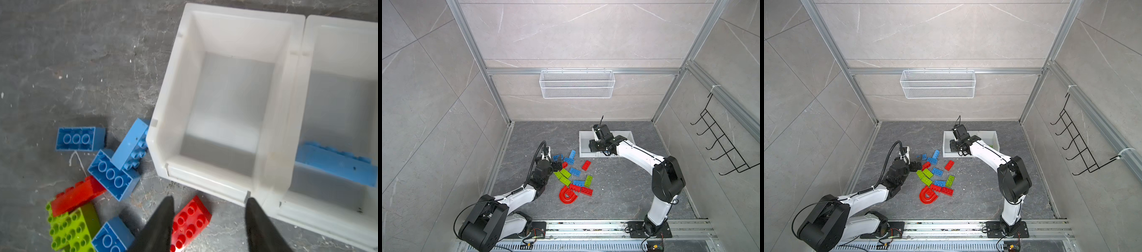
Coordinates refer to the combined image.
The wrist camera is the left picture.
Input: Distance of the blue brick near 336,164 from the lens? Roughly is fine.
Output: 16 cm.
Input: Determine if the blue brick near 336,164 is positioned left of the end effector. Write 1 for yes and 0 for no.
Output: 0
